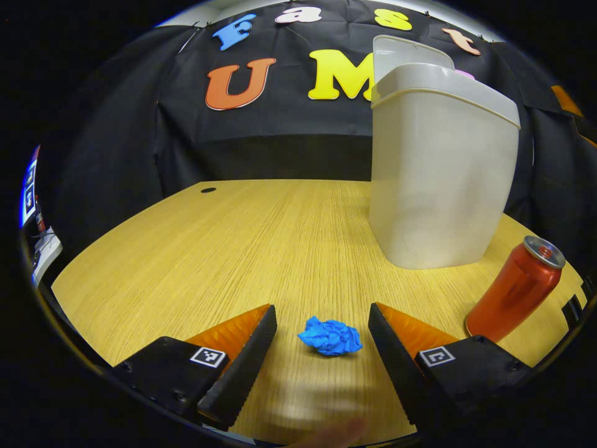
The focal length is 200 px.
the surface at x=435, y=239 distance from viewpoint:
19.0 centimetres
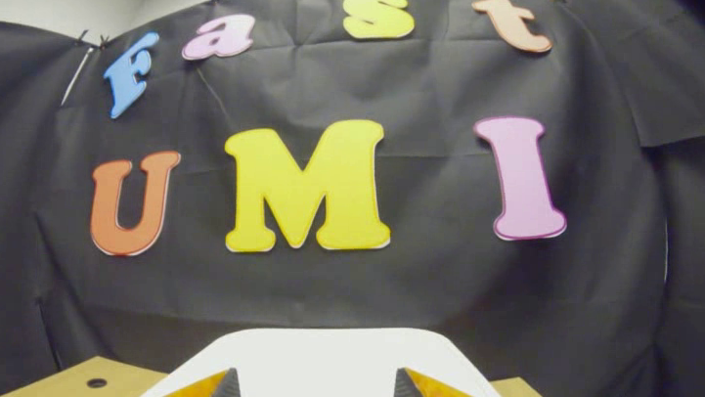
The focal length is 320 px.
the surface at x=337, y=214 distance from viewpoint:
63.2 centimetres
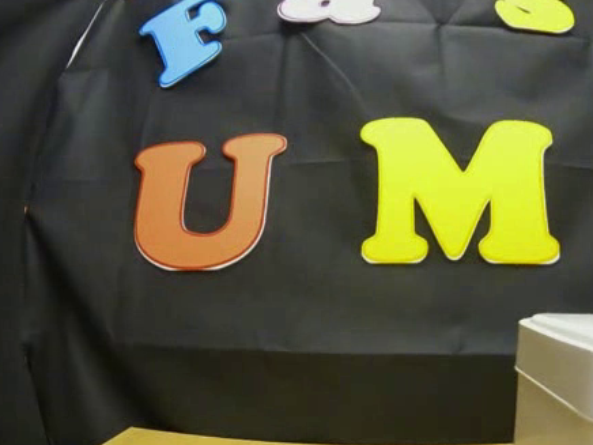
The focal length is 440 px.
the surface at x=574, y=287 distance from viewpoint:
56.0 centimetres
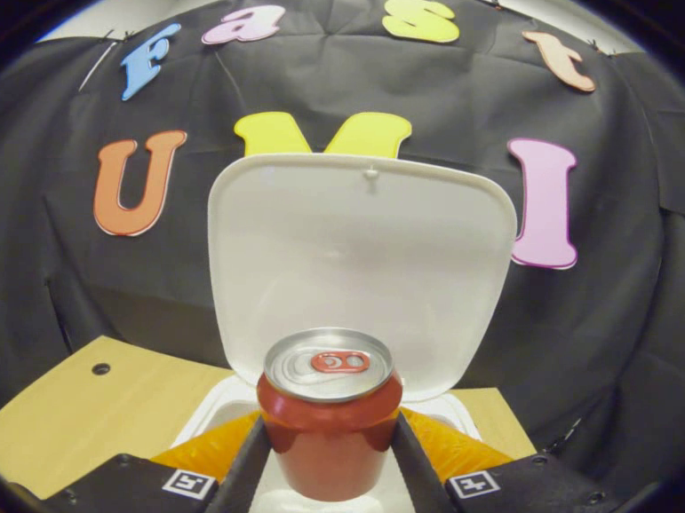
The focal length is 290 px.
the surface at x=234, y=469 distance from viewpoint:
6.6 centimetres
